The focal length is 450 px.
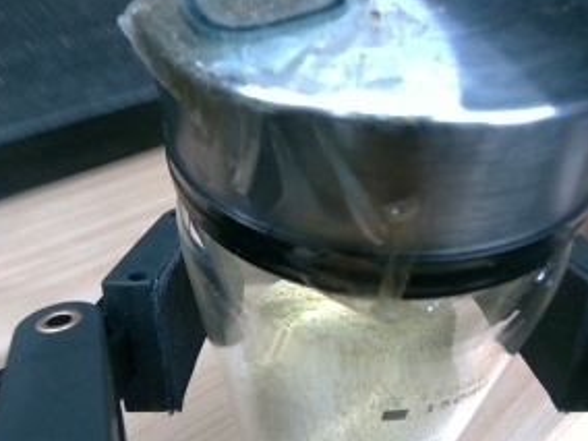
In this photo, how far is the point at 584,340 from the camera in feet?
0.246

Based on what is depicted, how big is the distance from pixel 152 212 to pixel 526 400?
30.5 cm

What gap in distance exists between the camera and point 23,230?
0.359 m

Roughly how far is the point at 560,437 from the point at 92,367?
281 mm

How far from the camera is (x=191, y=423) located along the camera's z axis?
257mm

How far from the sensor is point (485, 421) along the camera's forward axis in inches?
10.04

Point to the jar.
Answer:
(363, 394)

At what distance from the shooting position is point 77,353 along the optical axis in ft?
0.210

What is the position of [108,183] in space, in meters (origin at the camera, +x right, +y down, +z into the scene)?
(-0.162, -0.032, 0.400)

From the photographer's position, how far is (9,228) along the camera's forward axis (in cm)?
36.0

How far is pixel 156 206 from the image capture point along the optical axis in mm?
381

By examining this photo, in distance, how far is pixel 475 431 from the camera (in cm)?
25.1

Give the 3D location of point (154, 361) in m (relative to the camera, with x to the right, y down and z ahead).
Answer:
(-0.024, 0.025, 0.079)
